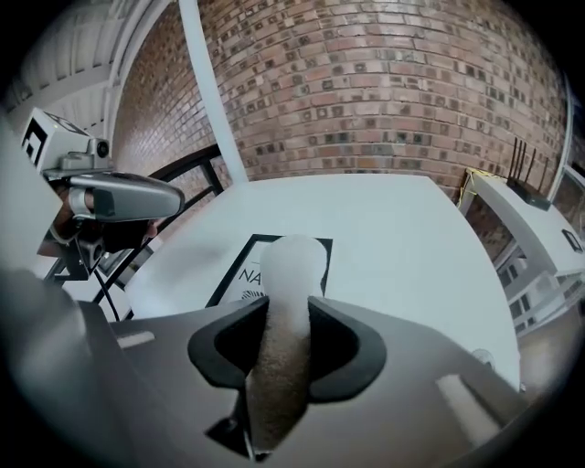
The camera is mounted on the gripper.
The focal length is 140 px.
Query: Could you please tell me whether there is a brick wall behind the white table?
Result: Yes, there is.
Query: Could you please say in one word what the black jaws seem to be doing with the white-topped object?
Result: Holding
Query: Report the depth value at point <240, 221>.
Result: 13.4 inches
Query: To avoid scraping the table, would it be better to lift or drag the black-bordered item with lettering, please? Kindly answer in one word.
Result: Lift
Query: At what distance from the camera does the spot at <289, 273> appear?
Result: 4.2 inches
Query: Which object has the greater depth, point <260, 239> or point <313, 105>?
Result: point <313, 105>
